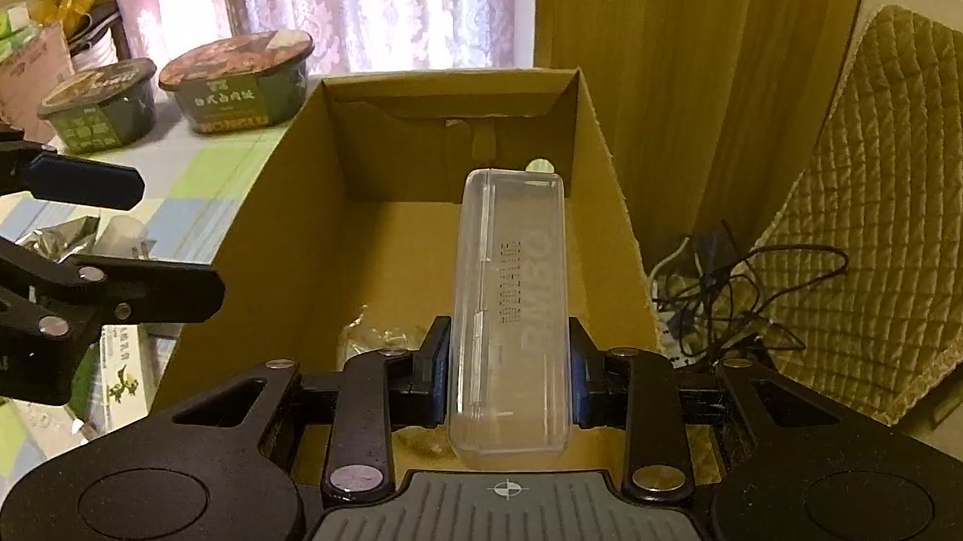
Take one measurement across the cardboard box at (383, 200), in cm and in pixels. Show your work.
Physical size ≈ 19.7 cm
Opposite edges: (368, 76), (399, 326)
Size in the image = sqrt((399 - 368)^2 + (326 - 76)^2) = 252 px
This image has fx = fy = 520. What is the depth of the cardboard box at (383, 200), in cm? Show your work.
Depth = focal length * physical size / size in the image = 520 * 19.7 / 252 = 40.7 cm
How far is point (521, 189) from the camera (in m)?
0.14
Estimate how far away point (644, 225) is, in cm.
89.1
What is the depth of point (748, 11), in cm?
63.9
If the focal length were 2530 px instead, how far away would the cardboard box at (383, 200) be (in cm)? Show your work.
Depth = focal length * physical size / size in the image = 2530 * 19.7 / 252 = 197.8 cm
